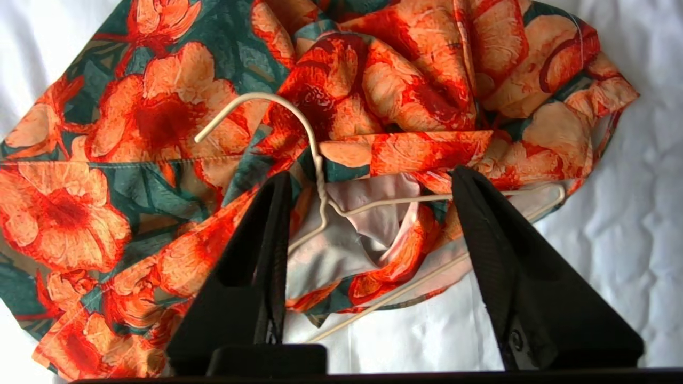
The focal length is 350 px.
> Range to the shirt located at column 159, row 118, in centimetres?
The shirt located at column 159, row 118 sits about 22cm away.
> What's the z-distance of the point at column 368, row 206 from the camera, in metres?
0.27m.
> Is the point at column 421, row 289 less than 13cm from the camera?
No
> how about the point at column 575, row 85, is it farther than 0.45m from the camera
No
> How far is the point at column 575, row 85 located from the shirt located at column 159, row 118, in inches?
~13in
